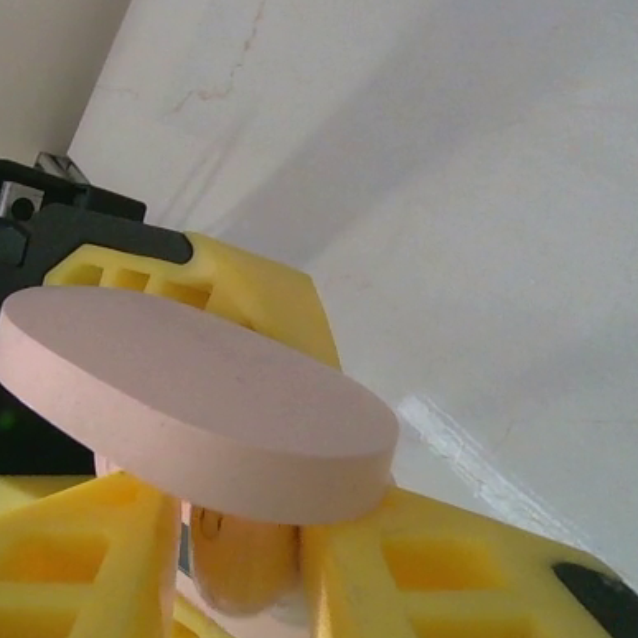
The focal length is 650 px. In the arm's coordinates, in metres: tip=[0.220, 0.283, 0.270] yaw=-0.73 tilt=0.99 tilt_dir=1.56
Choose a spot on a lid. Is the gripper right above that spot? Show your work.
Lid: at (190, 399)
Where the gripper would land: (243, 492)
Error right in the picture ≈ 0.011 m (measured in the arm's xy plane; from this camera angle, the point appears left of the landing spot)
Error up in the picture ≈ 0.014 m
Picture right, in the arm's axes = (cos(yaw), sin(yaw)) = (cos(-0.73), sin(-0.73)) = (0.745, -0.667)
Picture up, in the arm's axes = (-sin(yaw), cos(yaw)) = (0.667, 0.745)
Move = error right × picture right + error up × picture up = 0.011 × (0.745, -0.667) + 0.014 × (0.667, 0.745) = (0.018, 0.003) m
Goal = tip + move = (0.220, 0.283) + (0.018, 0.003) = (0.238, 0.286) m
Distance to move = √(0.018² + 0.003²) = 0.018 m
Lined up (within 0.02 m)? 0.018 < 0.02, so yes
